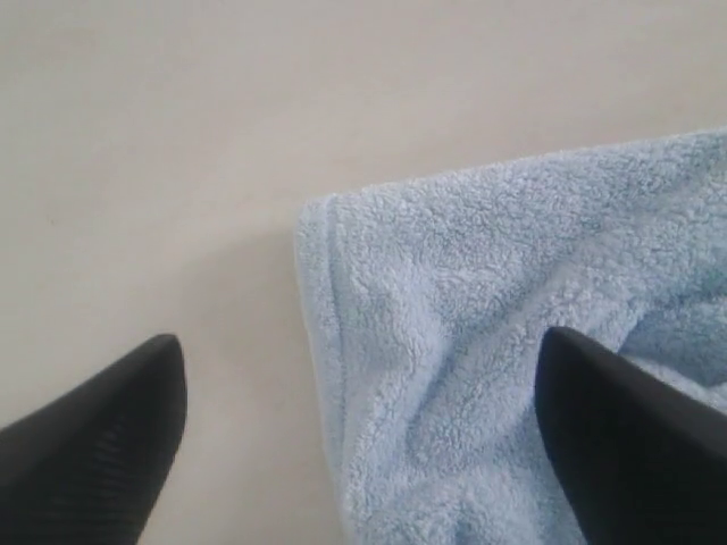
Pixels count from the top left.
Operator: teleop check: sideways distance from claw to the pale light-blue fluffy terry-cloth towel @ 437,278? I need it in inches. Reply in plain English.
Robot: The horizontal offset in the image from the tool tip to the pale light-blue fluffy terry-cloth towel @ 437,278 is 1.2 inches to the right.
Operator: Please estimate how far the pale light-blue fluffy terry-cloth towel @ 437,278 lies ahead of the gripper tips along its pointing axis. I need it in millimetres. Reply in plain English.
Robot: Only counting the approach direction, the pale light-blue fluffy terry-cloth towel @ 437,278 is forward of the fingertip plane by 112 millimetres.
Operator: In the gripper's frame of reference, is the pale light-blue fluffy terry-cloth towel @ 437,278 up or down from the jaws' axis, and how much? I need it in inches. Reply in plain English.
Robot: The TCP, moving up or down in the tool frame to center on the pale light-blue fluffy terry-cloth towel @ 437,278, needs to go 0.9 inches down.
